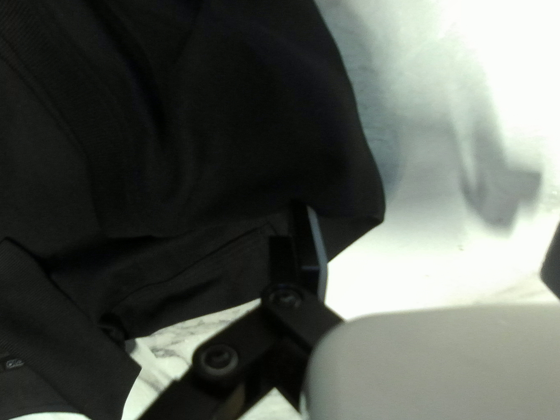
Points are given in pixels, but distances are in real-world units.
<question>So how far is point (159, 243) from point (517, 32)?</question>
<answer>162 millimeters.</answer>
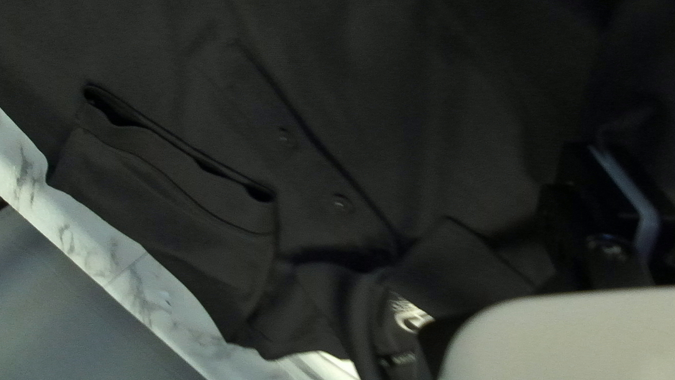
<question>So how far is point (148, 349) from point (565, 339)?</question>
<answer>613 millimeters.</answer>
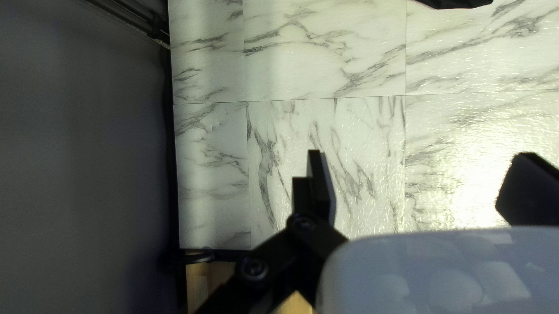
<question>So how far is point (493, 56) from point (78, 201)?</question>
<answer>724 millimeters.</answer>
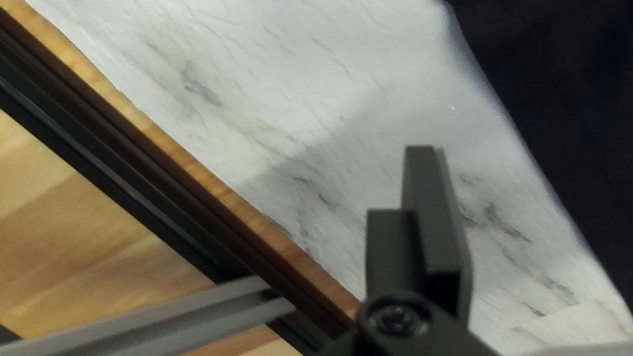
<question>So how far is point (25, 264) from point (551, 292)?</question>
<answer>244 millimeters.</answer>
